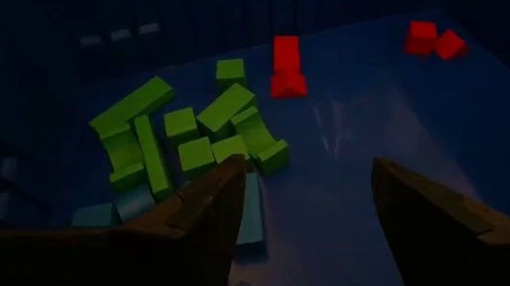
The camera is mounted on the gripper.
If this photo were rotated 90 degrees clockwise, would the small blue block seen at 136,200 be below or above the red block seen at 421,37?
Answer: above
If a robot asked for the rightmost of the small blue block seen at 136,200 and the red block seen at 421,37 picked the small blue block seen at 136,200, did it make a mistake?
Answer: yes
